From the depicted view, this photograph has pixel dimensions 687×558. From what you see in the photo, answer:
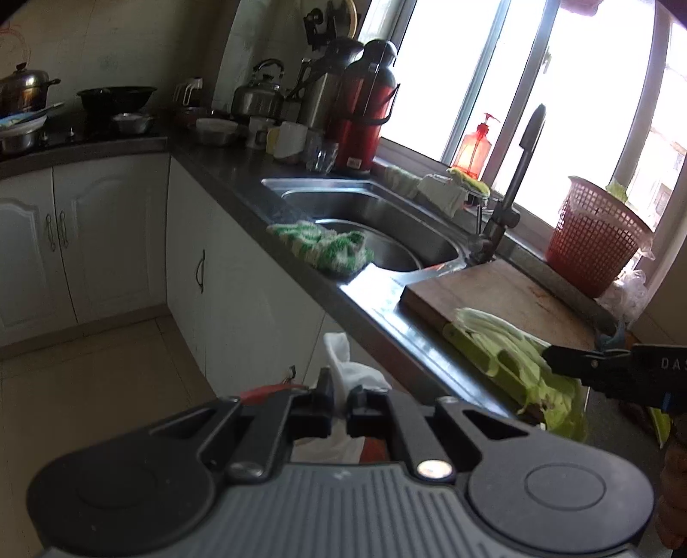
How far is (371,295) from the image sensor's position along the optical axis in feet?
1.177

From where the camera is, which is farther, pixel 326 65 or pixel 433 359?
pixel 326 65

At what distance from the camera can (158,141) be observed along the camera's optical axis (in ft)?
2.359

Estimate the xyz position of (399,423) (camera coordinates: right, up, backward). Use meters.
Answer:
(0.015, -0.033, -0.078)

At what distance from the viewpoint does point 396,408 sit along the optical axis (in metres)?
0.088

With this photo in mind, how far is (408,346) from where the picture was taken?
0.304m

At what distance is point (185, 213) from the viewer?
73.1 cm

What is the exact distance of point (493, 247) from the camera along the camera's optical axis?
57.3 cm

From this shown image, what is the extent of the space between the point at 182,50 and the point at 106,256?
2.942ft

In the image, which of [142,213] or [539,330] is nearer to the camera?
[539,330]

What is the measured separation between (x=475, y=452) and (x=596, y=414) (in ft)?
1.276

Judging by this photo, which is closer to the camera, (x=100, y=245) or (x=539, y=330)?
(x=539, y=330)

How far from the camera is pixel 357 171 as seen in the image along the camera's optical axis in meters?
0.783

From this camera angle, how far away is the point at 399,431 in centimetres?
7.4

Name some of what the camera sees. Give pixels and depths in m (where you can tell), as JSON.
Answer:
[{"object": "white tissue wad", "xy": [350, 373]}, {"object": "worktop", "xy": [300, 274], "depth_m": 0.384}]

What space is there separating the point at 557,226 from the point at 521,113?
0.348 metres

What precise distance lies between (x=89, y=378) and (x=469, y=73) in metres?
1.540

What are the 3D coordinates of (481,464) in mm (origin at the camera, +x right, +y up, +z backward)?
(30, -36, -57)
